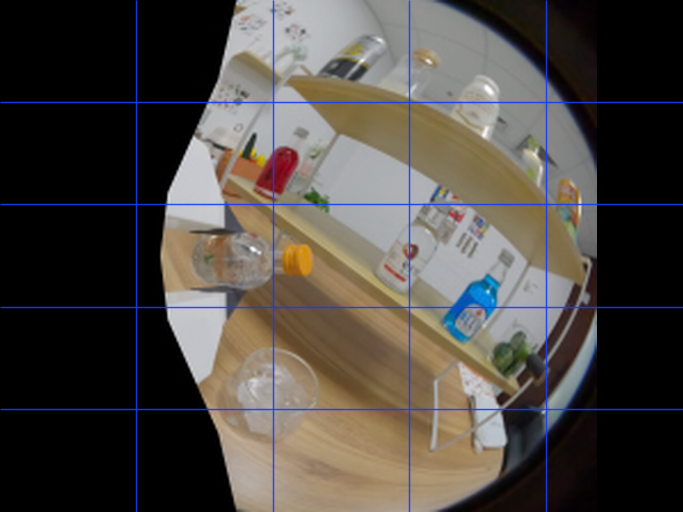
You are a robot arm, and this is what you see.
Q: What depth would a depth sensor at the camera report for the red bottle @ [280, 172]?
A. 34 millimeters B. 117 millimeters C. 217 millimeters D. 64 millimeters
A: C.
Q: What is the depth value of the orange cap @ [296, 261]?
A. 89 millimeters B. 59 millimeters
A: A.
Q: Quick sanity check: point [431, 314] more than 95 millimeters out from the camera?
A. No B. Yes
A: B.
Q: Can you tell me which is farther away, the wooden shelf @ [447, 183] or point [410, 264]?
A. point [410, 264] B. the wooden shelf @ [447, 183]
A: B.
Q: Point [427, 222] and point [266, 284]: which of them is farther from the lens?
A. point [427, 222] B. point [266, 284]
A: B.
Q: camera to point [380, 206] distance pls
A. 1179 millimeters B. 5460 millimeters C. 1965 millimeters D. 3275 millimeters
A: C.
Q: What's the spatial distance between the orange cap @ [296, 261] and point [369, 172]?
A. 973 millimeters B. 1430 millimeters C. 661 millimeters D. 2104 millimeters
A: D.
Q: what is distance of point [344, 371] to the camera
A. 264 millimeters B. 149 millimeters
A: A.
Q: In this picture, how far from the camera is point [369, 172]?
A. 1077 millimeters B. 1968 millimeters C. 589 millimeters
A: B.
